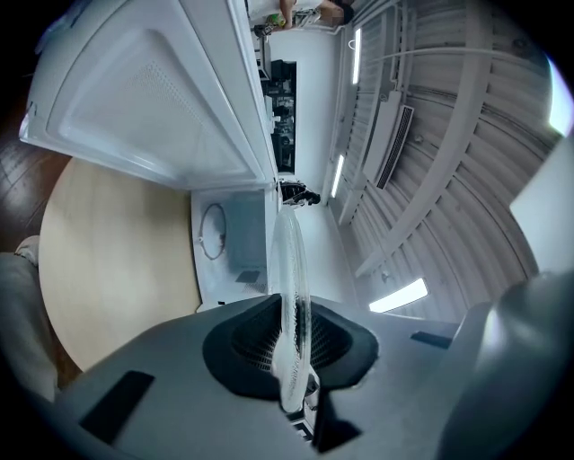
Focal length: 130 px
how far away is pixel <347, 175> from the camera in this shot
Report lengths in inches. 146
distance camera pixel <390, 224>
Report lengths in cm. 223
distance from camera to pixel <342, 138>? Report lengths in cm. 330
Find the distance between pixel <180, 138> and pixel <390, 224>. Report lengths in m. 2.98
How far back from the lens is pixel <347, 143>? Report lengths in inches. 133
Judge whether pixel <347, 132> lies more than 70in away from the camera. yes
